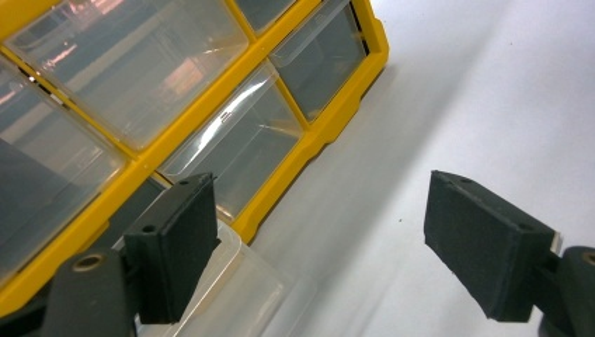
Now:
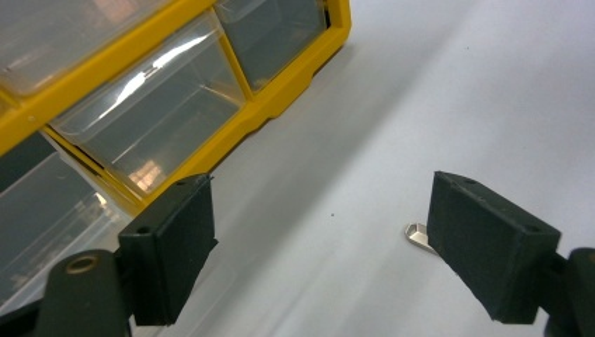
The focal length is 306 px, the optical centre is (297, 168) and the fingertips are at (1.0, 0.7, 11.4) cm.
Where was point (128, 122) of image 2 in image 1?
[210, 162]
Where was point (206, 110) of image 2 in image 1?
[269, 145]
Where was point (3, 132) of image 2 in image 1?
[129, 179]
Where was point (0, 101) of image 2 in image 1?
[126, 156]
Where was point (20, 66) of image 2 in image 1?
[136, 128]
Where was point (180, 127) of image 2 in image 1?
[250, 162]
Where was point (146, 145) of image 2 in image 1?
[225, 180]
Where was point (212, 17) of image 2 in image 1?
[268, 65]
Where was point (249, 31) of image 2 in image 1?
[298, 71]
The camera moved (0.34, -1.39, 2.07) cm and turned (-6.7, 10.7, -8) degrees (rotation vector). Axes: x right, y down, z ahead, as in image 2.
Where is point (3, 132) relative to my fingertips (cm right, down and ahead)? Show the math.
In image 1: (129, 179)
Lens distortion: small
Without the rotation = (129, 179) rotated by (6.7, -10.7, 8) degrees = (46, 111)
Parallax in x = 46 - 3 = 43 px
Pixels from centre = 46 - 297 = -251 px
Depth = (focal length × move right - pixels from centre × move ahead) / parallax = (306 × 0.34 - (-251) × 2.07) / 43 = (104.04 - (-519.57)) / 43 = 623.61 / 43 = 14.5 cm
Right of the camera ≈ -14.1 cm
Down from the camera ≈ -1.7 cm
From the fingertips = (right, down, depth) - fingertips = (-14.1, -1.7, 14.5) - (1.0, 0.7, 11.4) = (-15.1, -2.4, 3.1) cm
Would closing now pinch that exact spot? no
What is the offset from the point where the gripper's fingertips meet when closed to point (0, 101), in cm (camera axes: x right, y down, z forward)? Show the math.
In image 1: (126, 156)
Lens distortion: small
Without the rotation = (126, 156) rotated by (6.7, -10.7, 8) degrees = (44, 84)
Parallax in x = 44 - 0 = 44 px
Pixels from centre = 44 - 297 = -253 px
Depth = (focal length × move right - pixels from centre × move ahead) / parallax = (306 × 0.34 - (-253) × 2.07) / 44 = (104.04 - (-523.71)) / 44 = 627.75 / 44 = 14.3 cm
Right of the camera = (x - centre x) × depth / focal length = (0 - 297) × 14.3 / 306 = -13.9 cm
Down from the camera = (y - centre y) × depth / focal length = (101 - 168) × 14.3 / 306 = -3.1 cm
From the fingertips = (right, down, depth) - fingertips = (-13.9, -3.1, 14.3) - (1.0, 0.7, 11.4) = (-14.9, -3.8, 2.9) cm
Would closing now pinch that exact spot? no
